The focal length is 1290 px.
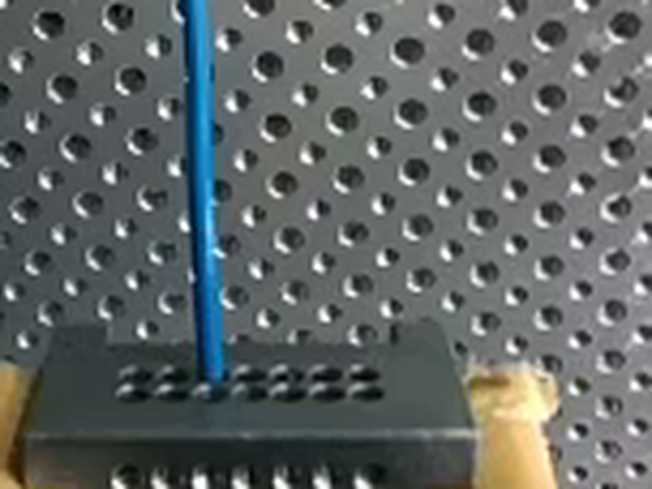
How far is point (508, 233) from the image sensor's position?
404 millimetres

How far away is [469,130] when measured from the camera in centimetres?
38.4

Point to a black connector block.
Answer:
[246, 401]

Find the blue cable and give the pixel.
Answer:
(195, 45)

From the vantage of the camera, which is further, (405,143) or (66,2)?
(405,143)

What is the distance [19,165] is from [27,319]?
5.8 cm

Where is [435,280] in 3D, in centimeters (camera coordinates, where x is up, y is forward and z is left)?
(-1.2, 41.3, -3.5)

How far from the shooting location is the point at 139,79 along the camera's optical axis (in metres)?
0.37

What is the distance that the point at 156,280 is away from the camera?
40.8 cm

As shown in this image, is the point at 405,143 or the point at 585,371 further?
the point at 585,371

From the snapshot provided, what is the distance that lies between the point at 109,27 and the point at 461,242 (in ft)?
0.42

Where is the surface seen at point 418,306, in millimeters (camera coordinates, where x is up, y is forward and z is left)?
(-20, 419, -30)

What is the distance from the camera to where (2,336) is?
419mm

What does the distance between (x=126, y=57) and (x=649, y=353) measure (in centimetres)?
19.7

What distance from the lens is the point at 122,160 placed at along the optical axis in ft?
1.26

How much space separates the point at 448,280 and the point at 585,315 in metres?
0.05

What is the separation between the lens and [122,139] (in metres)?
0.38

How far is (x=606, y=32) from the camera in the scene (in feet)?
1.21
